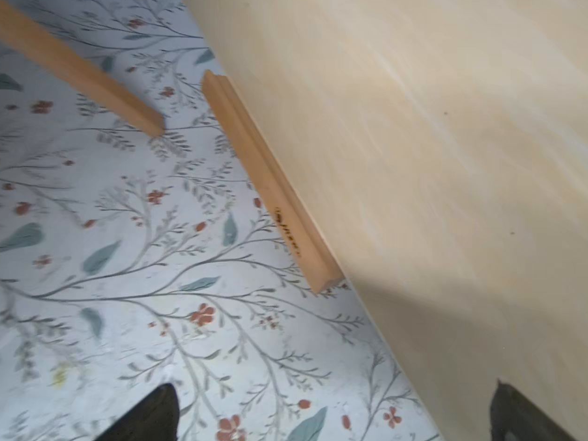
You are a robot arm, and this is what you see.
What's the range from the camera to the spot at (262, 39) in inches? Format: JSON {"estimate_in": 9.0}
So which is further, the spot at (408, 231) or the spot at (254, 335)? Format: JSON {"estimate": "spot at (254, 335)"}
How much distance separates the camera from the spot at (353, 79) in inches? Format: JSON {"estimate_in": 6.7}
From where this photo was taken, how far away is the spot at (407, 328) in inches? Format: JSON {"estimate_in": 6.7}
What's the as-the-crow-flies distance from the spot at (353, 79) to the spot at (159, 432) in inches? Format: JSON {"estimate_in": 6.4}
